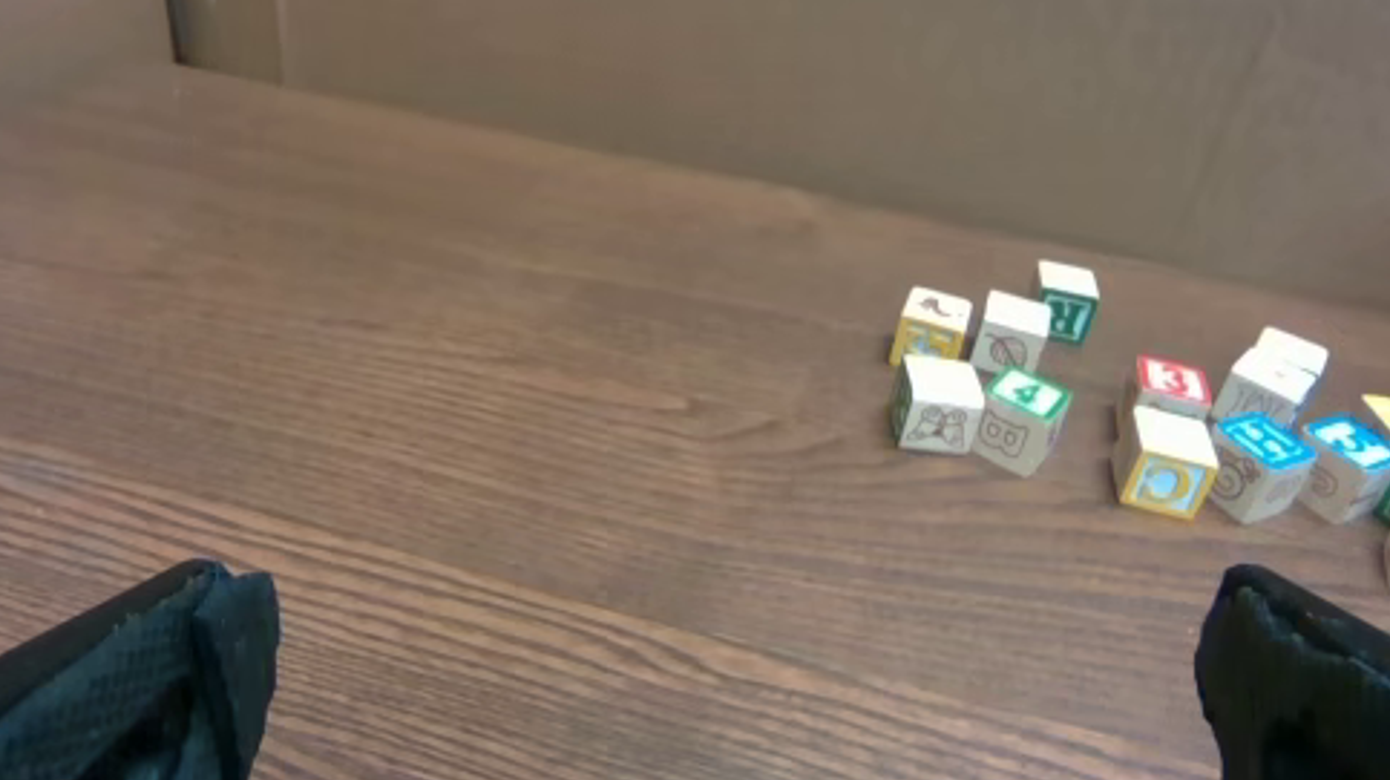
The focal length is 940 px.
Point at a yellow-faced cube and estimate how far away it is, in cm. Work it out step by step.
Location: (1164, 461)
Endpoints: (1153, 509), (1177, 414)
Span in pixels = sqrt((1177 - 1153)^2 + (509 - 414)^2) = 98 px
True span: about 4.1 cm
Distance from the camera = focal length * true span / span in pixels = 940 * 4.1 / 98 = 39.3 cm
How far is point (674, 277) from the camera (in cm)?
50.7
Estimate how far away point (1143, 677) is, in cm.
30.8
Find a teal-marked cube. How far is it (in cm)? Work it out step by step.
Location: (1066, 289)
Endpoints: (1056, 337), (1074, 267)
Span in pixels = sqrt((1074 - 1056)^2 + (337 - 267)^2) = 72 px
True span: about 3.8 cm
Distance from the camera = focal length * true span / span in pixels = 940 * 3.8 / 72 = 49.6 cm
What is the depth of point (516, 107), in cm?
69.9
